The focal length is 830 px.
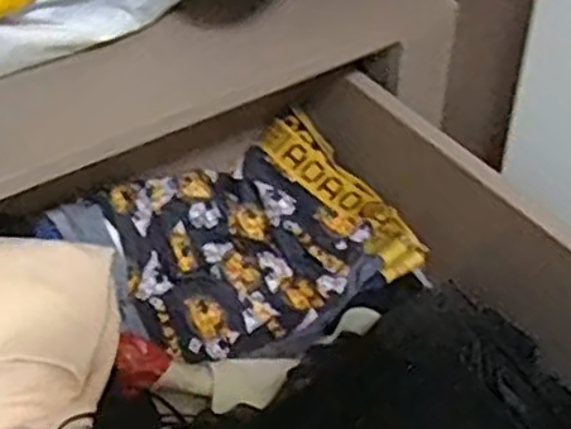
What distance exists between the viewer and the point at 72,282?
0.62 metres

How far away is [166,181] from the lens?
73.7 cm

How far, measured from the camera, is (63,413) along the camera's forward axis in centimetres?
55.2

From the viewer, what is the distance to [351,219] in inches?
28.62

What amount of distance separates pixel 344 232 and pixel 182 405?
0.23 meters

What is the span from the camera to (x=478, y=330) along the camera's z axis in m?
0.62

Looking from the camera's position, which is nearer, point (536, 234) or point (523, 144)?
point (536, 234)

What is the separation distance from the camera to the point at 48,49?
0.63 meters

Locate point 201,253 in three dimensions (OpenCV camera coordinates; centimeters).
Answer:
(-7.4, 3.4, 72.0)

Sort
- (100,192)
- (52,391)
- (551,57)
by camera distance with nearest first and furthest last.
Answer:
(52,391)
(551,57)
(100,192)

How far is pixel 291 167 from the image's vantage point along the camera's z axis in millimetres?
752

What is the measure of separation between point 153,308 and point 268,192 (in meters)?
0.15

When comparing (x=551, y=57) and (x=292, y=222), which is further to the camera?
(x=292, y=222)

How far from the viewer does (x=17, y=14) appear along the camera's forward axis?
0.60 meters

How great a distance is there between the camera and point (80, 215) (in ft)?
2.24

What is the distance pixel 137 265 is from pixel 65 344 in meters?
0.12

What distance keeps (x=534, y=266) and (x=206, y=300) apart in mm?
255

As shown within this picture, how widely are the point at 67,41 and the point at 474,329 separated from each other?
0.37m

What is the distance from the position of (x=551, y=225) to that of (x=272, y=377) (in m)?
0.22

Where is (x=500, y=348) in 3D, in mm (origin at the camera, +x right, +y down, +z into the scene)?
(149, 93, 618)

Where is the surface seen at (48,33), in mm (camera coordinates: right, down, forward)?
(-179, -137, 605)

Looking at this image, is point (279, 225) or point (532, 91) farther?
point (279, 225)

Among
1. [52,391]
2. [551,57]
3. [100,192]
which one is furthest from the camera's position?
[100,192]
